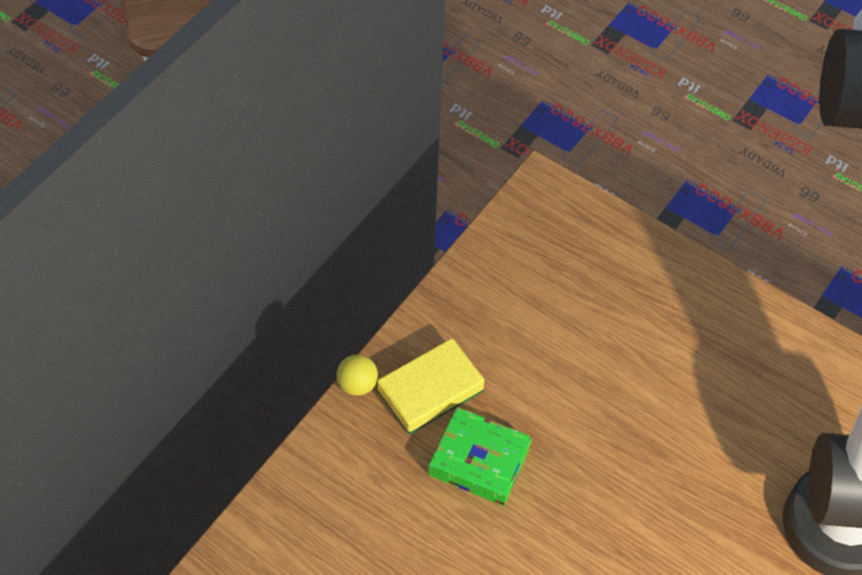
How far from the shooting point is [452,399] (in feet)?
4.613

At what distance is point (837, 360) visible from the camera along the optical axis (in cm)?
146.9

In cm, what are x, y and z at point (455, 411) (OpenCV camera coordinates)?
(2.5, 12.7, 139.6)

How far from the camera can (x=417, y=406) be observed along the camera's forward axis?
55.09 inches

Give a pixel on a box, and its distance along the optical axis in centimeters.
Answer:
[479, 456], 136.9 centimeters

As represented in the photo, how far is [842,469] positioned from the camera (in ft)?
4.050

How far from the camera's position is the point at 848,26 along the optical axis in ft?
8.382

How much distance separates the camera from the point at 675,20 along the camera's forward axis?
100.56 inches

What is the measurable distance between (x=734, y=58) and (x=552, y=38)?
339 millimetres

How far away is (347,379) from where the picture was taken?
140.4 cm

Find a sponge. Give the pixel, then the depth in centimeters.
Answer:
(430,385), 141.2 centimeters

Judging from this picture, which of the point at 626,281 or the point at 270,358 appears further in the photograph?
the point at 270,358

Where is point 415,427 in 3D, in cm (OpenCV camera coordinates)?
(-1.6, 14.5, 140.3)

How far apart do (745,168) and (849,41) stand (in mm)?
1230

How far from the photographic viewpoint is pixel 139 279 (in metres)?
1.273

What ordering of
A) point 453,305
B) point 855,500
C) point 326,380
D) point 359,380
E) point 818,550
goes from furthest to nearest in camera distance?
point 326,380 > point 453,305 > point 359,380 > point 818,550 > point 855,500

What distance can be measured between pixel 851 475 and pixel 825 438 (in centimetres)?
4.8

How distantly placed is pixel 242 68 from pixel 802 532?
69.8 centimetres
